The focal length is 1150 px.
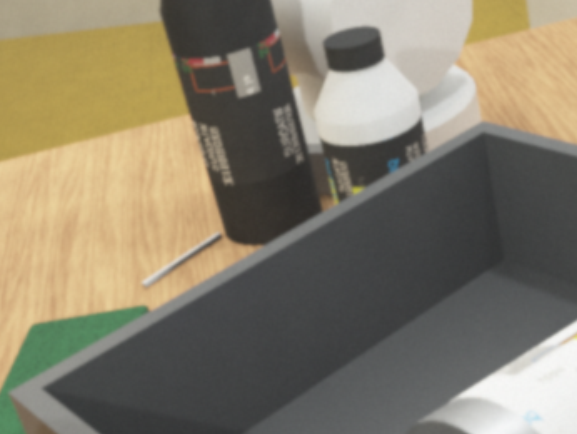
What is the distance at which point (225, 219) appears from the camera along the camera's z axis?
2.196 ft

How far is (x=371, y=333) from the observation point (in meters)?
0.538

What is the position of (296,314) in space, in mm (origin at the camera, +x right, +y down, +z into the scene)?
(3, 43, 507)

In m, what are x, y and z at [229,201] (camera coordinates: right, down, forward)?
(-0.033, -0.009, 0.657)

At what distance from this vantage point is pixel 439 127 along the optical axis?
2.226ft

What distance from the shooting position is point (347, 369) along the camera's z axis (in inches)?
20.84

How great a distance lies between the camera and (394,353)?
532 mm

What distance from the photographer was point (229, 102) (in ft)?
2.045

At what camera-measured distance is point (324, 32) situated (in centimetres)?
63.9

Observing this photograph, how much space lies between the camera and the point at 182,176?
2.551 ft

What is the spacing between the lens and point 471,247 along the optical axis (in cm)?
56.5
